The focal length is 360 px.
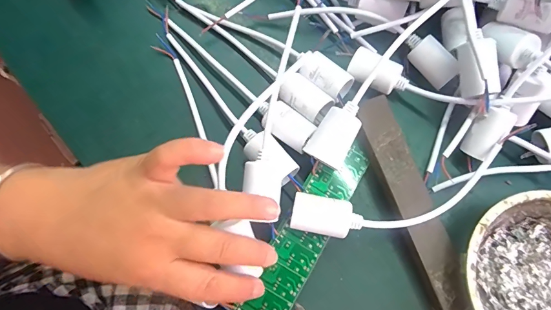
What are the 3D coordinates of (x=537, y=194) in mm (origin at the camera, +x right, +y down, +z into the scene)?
(199, 30, 259)

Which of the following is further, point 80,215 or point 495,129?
point 495,129

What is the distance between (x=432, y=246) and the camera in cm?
27.3

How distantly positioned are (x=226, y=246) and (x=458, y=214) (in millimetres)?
203

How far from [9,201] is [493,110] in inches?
13.27

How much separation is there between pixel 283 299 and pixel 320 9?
254mm

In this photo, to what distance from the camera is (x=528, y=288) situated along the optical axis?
0.26 m

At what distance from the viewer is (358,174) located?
29.6 centimetres

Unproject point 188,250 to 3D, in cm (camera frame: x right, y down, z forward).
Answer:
(-5.1, 5.7, 21.5)

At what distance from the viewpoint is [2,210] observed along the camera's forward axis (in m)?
0.21

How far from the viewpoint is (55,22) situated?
362 mm

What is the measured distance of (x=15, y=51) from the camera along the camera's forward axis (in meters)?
0.37

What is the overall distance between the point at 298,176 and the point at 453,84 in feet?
0.54

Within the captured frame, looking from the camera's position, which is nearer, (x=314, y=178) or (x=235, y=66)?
(x=314, y=178)

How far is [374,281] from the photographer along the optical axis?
283 mm

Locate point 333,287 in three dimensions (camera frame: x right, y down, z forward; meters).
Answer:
(0.048, 0.108, 0.287)

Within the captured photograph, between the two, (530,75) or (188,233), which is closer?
(188,233)

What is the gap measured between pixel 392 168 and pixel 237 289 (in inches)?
5.89

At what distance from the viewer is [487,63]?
0.27m

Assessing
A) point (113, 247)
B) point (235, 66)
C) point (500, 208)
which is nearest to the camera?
point (113, 247)

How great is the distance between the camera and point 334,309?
0.28 metres

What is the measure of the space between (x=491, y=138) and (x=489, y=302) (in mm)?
129

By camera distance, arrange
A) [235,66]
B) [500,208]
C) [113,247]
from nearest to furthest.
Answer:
[113,247]
[500,208]
[235,66]
